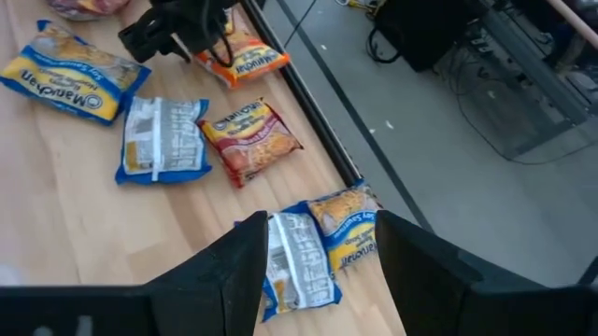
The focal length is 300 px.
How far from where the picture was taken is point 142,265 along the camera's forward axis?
13.85 inches

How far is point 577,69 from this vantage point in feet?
6.846

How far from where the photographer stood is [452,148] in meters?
2.168

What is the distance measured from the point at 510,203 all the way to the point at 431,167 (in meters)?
0.701

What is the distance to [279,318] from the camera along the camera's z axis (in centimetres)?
38.1

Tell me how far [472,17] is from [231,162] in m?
2.327

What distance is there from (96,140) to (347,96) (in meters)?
1.748

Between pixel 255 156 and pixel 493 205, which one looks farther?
pixel 493 205

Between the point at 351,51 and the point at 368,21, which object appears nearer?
the point at 351,51

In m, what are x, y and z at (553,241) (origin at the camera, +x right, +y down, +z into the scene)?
(1.812, 0.497, 2.115)

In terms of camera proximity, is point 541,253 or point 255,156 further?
point 541,253

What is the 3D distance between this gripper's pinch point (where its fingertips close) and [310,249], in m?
0.314

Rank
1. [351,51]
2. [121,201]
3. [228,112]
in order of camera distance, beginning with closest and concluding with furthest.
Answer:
1. [121,201]
2. [228,112]
3. [351,51]

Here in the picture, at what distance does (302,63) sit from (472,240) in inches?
59.94

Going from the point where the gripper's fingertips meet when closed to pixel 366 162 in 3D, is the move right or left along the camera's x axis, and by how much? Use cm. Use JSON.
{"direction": "right", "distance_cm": 40.0}

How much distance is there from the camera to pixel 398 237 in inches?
3.44

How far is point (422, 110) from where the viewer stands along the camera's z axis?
224.6 cm

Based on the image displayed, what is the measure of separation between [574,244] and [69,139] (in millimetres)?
2993

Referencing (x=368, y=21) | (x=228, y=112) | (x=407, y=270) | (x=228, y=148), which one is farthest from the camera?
(x=368, y=21)

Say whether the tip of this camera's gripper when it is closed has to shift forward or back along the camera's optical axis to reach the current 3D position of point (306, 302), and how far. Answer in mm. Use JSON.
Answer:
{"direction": "forward", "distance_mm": 266}

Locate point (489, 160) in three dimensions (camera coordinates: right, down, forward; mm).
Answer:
(1459, -80, 2278)

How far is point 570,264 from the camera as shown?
81.90 inches

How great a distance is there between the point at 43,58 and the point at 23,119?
0.267 feet

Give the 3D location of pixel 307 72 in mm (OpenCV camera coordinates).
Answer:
(75, -631, 1947)

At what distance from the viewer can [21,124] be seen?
37.6cm

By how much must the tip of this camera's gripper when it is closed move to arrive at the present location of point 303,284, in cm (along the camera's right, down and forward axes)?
(-0.2, 12.5, 27.4)

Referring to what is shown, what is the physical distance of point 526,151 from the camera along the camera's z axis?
2516mm
